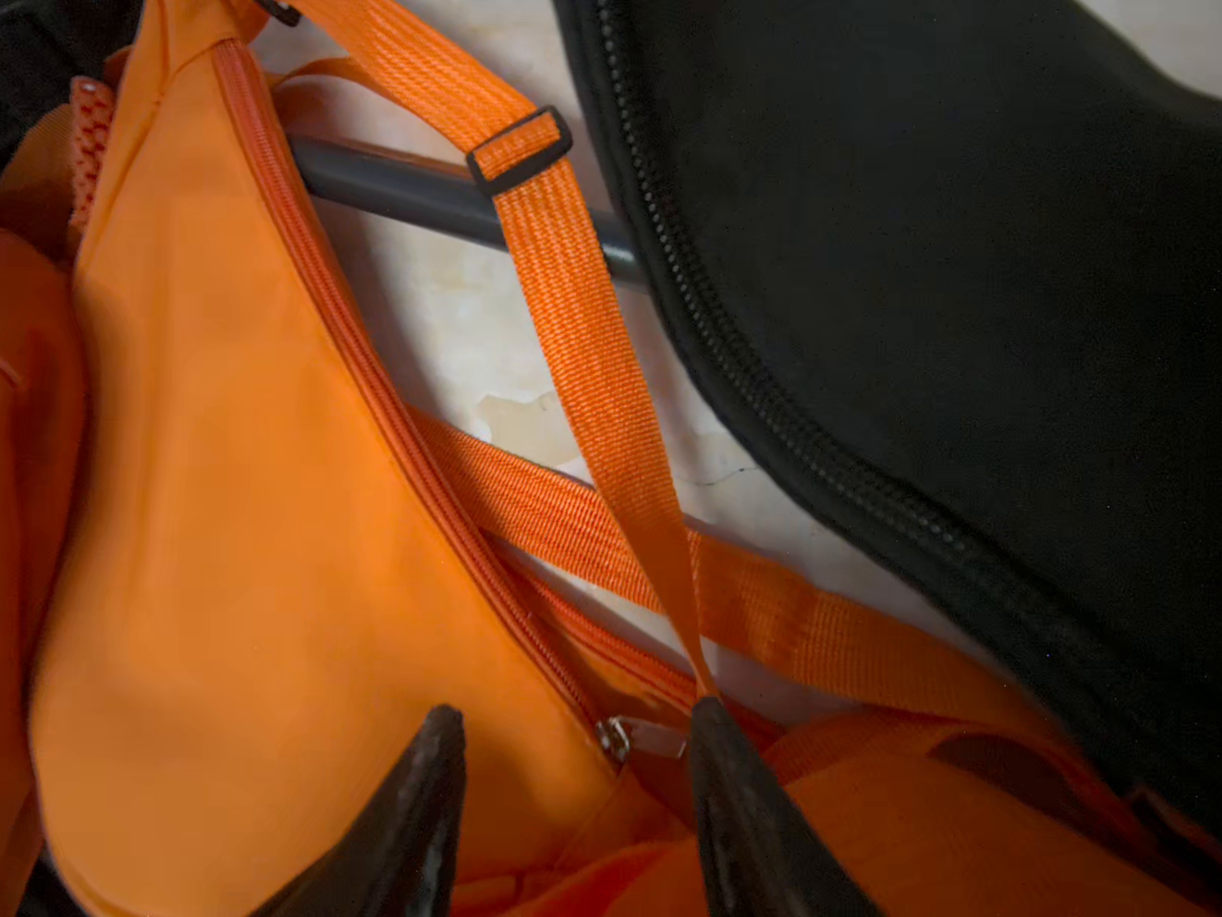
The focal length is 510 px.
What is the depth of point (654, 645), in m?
0.153
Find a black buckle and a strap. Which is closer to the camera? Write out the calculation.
Black buckle: pixel (556, 150), depth: about 15.0 cm
Strap: pixel (403, 59), depth: about 17.9 cm
Depths: 15.0 < 17.9
Answer: black buckle
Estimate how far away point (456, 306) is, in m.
0.194
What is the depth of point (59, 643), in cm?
16.9
